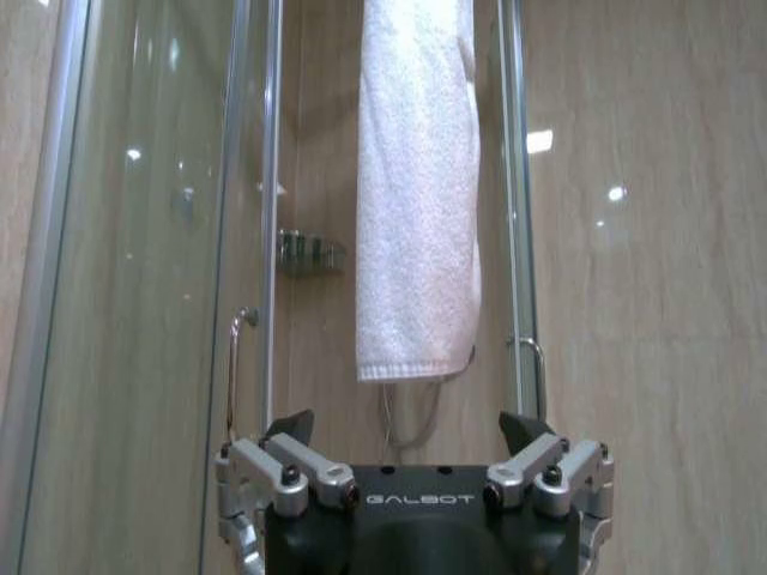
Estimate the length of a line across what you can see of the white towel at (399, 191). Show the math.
Real size: about 15.7 cm
Opposite edges: (358, 191), (476, 191)
Size in the image = 476 - 358 = 118 px
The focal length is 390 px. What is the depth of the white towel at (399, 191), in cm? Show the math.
Depth = focal length * real size / size in the image = 390 * 15.7 / 118 = 51.9 cm
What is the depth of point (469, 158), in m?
0.526
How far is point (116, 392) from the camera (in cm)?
58.9
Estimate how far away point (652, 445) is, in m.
1.031
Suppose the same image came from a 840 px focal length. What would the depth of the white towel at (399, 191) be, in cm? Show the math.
Depth = focal length * real size / size in the image = 840 * 15.7 / 118 = 111.8 cm
